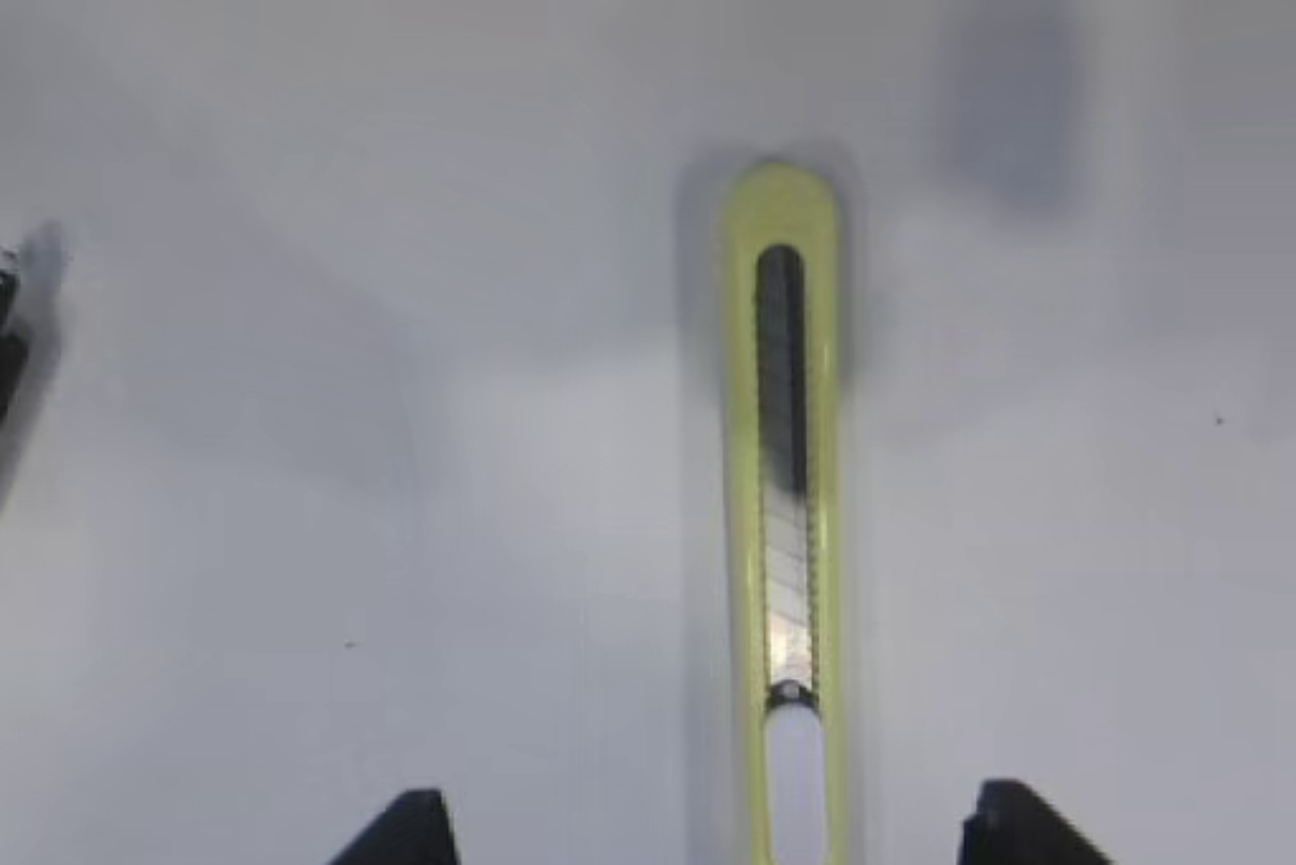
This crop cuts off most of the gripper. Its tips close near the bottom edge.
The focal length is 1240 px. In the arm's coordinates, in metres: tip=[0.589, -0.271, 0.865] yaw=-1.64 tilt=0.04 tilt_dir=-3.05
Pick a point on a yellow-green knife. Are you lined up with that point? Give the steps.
Yellow-green knife: at (782, 533)
Going straight down, the gripper lands at: (689, 524)
Offset right in the picture ~ 0.013 m
Offset up in the picture ~ 0.002 m
Picture right, in the arm's axes = (cos(yaw), sin(yaw)) = (cos(-1.64), sin(-1.64)) = (-0.069, -0.998)
Picture up, in the arm's axes = (-sin(yaw), cos(yaw)) = (0.998, -0.069)
Move = offset right * picture right + offset up * picture up = 0.013 * (-0.069, -0.998) + 0.002 * (0.998, -0.069) = (0.001, -0.013) m
Target = tip + move = (0.589, -0.271) + (0.001, -0.013) = (0.590, -0.284) m
Length of the move = sqrt(0.001**2 + (-0.013)**2) = 0.013 m
Lined up (within 0.02 m)? 0.013 < 0.02, so yes
